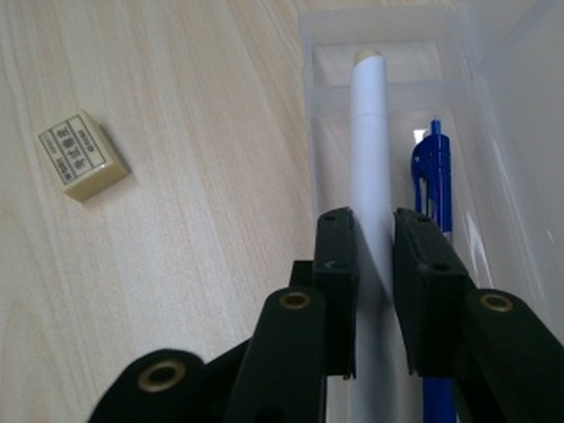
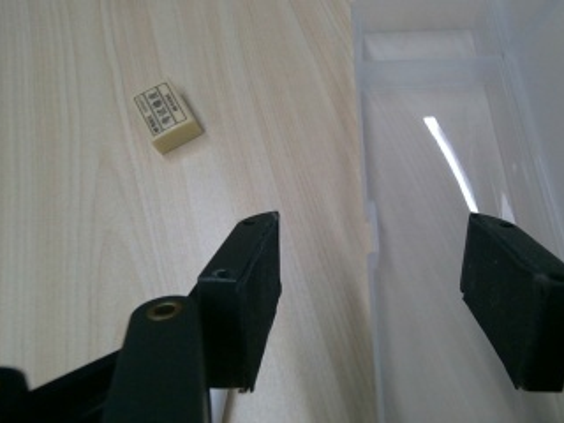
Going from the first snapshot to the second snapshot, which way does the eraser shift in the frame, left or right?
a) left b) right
b)
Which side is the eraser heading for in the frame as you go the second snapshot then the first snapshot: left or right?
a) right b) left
b)
